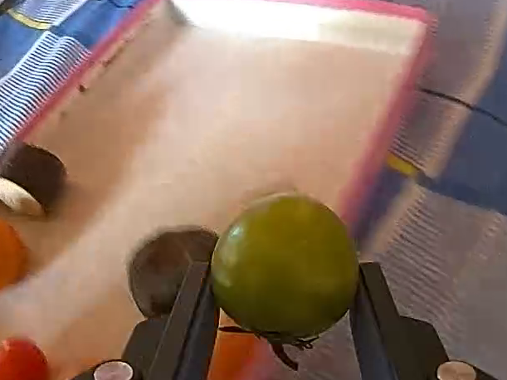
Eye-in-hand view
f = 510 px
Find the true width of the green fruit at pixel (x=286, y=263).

3.1 cm

